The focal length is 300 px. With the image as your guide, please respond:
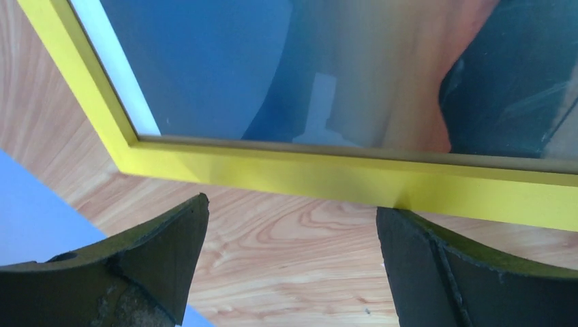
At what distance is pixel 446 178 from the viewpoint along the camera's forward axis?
10.8 centimetres

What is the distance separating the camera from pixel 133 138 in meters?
0.16

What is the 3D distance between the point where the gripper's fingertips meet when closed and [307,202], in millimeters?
21

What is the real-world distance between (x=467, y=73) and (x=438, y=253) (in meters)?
0.06

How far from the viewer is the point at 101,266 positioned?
6.6 centimetres

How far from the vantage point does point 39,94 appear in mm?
194

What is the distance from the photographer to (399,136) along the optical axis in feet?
0.38

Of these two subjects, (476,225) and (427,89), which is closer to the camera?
(427,89)

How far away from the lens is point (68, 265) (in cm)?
6.1

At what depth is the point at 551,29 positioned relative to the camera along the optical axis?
0.09 m

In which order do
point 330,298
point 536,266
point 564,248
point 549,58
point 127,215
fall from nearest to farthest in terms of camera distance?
point 536,266, point 549,58, point 564,248, point 330,298, point 127,215

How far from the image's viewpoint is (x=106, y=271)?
6.8 cm

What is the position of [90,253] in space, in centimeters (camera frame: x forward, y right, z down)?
(7.6, -5.3, 2.3)

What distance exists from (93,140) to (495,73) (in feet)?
0.77

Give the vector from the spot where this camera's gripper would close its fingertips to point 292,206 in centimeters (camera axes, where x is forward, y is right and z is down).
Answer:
(2.5, 0.0, 0.6)

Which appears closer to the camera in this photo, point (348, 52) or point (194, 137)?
point (348, 52)

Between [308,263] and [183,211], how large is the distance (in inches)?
4.51

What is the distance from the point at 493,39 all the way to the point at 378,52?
0.04 m

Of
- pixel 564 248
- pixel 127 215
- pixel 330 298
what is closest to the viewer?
pixel 564 248

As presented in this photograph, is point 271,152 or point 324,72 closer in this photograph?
point 324,72

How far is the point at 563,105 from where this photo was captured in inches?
3.71

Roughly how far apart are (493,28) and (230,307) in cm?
30.6

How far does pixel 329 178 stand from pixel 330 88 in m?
0.04

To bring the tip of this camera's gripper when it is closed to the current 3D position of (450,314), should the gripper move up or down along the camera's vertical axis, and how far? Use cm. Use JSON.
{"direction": "down", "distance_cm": 2.3}

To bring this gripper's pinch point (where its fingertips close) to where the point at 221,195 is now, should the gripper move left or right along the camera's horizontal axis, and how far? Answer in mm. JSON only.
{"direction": "left", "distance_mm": 46}

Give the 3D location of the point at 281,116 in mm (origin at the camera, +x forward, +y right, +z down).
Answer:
(128, -6, -21)

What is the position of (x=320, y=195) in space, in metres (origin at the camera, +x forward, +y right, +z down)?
(0.132, 0.012, 0.013)
